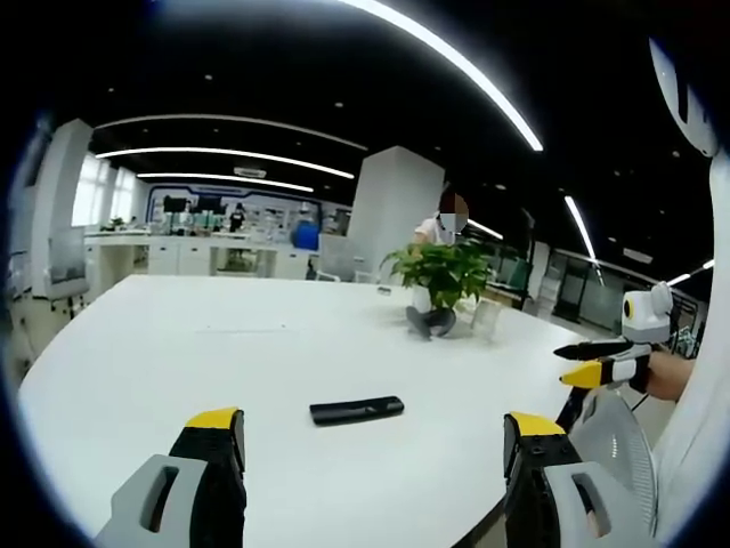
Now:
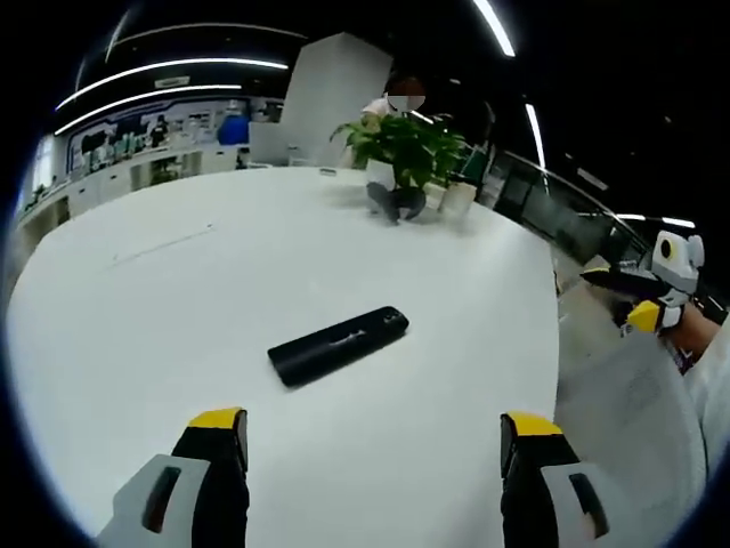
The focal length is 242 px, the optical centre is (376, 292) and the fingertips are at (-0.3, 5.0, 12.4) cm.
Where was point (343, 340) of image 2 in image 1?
[358, 410]
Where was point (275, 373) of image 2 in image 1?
[311, 420]
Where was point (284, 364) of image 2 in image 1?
[318, 415]
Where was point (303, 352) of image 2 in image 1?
[332, 411]
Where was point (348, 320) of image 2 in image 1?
[366, 399]
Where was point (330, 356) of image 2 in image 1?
[346, 416]
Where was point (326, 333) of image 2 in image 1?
[349, 404]
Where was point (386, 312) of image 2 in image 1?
[391, 399]
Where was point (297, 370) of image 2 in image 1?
[324, 419]
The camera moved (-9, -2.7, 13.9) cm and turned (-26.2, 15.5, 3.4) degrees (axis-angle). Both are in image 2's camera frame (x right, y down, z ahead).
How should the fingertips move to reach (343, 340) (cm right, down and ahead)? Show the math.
Same point in image 1: (358, 410)
Lens distortion: small
Corrected for the turn = (358, 410) rotated by (26.2, -15.5, -3.4) degrees = (297, 296)
Shift in x = 297 - 343 = -46 px
Pixels from centre = 297 - 376 = -79 px
Depth = (focal length * move right - pixels from centre * move ahead) / shift = (242 * (-9) - (-79) * 13.9) / (-46) = (-2178 - (-1098.1)) / (-46) = -1079.9 / (-46) = 23.5 cm
Right of the camera ≈ -3.3 cm
Down from the camera ≈ 4.8 cm
From the fingertips = (right, down, depth) - fingertips = (-3.3, 4.8, 23.5) - (-0.3, 5.0, 12.4) = (-3.0, -0.2, 11.1) cm
Would the fingertips close on that exact spot? no
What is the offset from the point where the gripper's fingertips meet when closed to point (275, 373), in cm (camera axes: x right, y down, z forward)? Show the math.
Same point in image 1: (311, 420)
Lens distortion: too large to triangulate
Depth by eye ≈ 19.8 cm
Right of the camera ≈ -9.3 cm
Down from the camera ≈ 7.4 cm
From the fingertips = (right, down, depth) - fingertips = (-9.3, 7.4, 19.8) - (-0.3, 5.0, 12.4) = (-9.0, 2.4, 7.4) cm
Would the fingertips close on that exact spot? no
